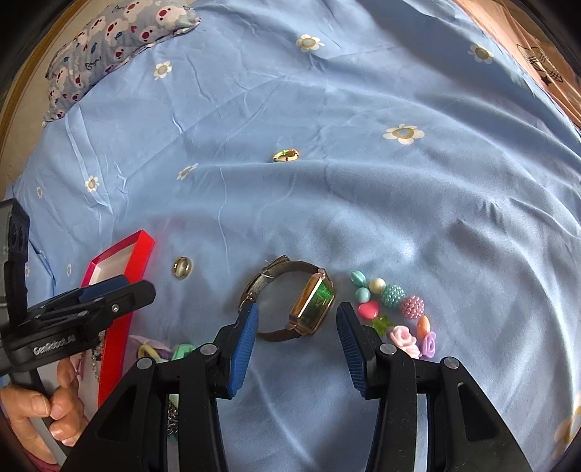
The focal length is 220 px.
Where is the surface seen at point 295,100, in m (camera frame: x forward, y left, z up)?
(0.307, -0.001, 0.244)

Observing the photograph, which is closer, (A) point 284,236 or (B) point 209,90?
(A) point 284,236

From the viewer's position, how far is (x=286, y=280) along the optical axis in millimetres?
154

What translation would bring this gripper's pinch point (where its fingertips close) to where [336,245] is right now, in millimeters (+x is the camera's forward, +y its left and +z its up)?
(23, -27, 39)

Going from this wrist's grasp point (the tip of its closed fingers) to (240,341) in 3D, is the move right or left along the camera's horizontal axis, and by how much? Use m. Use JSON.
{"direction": "left", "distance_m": 0.024}

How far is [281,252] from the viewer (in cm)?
16.8

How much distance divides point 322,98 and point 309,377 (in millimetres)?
361

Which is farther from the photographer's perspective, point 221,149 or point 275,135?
point 221,149

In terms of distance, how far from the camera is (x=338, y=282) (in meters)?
0.14

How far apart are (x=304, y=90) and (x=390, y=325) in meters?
0.36

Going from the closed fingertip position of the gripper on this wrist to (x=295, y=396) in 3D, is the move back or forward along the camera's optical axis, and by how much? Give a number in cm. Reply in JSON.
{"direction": "back", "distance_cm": 2.3}

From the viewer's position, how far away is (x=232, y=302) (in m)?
0.16

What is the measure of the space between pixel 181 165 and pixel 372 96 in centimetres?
35.5

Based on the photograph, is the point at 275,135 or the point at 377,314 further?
the point at 275,135

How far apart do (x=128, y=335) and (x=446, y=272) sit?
30.6cm

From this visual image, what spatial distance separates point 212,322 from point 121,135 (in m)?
0.52

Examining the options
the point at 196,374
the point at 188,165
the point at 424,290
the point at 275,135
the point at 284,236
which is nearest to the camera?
the point at 196,374

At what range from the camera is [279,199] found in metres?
0.20

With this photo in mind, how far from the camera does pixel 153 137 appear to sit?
37.2cm

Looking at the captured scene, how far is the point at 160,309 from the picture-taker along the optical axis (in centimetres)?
19.3

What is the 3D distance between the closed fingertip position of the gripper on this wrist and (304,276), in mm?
28

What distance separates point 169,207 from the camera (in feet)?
0.94

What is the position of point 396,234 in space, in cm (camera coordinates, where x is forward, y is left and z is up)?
(13.9, -6.8, 1.0)

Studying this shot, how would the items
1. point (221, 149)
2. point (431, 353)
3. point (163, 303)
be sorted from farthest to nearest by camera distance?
point (221, 149), point (163, 303), point (431, 353)

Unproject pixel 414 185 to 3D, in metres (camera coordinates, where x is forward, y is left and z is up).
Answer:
(0.141, -0.087, 0.047)

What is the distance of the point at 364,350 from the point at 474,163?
0.18 meters

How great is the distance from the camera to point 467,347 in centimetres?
8.2
